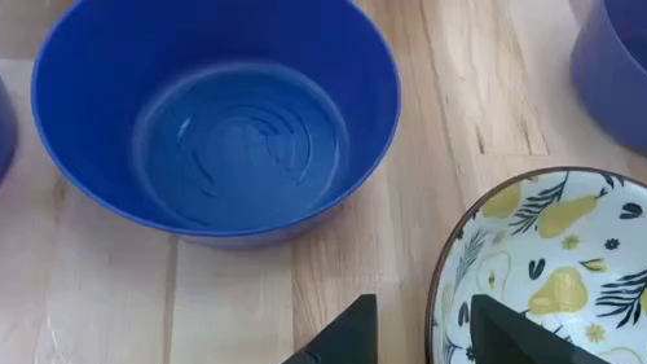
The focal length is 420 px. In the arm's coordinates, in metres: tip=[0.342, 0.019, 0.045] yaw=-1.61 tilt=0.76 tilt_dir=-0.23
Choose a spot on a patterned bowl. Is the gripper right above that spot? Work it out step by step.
Patterned bowl: pixel (602, 292)
Going straight down, the gripper lands at: (386, 338)
Offset right in the image ~ 0.091 m
Offset up in the image ~ 0.021 m
Image right, in the arm's axes = (cos(yaw), sin(yaw)) = (cos(-1.61), sin(-1.61)) = (-0.039, -0.999)
Image up, in the arm's axes = (-sin(yaw), cos(yaw)) = (0.999, -0.039)
Move = offset right * image right + offset up * image up = 0.091 * (-0.039, -0.999) + 0.021 * (0.999, -0.039) = (0.017, -0.092) m
New position = tip + move = (0.342, 0.019) + (0.017, -0.092) = (0.359, -0.073) m
Distance to move = sqrt(0.017**2 + (-0.092)**2) = 0.094 m
Lined up (within 0.02 m)? 0.094 >= 0.02, so no
